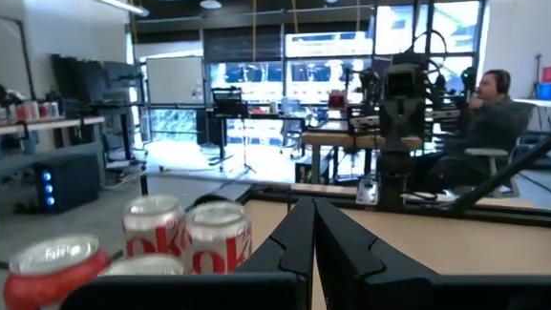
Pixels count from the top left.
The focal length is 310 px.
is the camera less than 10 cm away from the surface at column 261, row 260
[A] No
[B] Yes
[B] Yes
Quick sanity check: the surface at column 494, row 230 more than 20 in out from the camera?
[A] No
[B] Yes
[B] Yes
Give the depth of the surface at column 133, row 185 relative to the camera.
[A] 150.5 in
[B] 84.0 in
[A] 150.5 in
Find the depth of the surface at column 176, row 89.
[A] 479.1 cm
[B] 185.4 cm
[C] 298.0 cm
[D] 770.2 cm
[A] 479.1 cm
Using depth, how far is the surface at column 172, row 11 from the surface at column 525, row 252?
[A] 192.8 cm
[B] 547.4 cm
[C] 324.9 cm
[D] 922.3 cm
[B] 547.4 cm
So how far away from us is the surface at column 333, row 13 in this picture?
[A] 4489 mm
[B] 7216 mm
[A] 4489 mm
